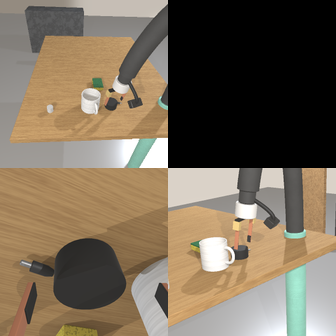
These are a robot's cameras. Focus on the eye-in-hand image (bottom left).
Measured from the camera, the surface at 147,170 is 11 cm away.
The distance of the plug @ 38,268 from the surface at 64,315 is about 11 cm.
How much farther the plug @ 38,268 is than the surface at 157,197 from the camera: 2 cm.
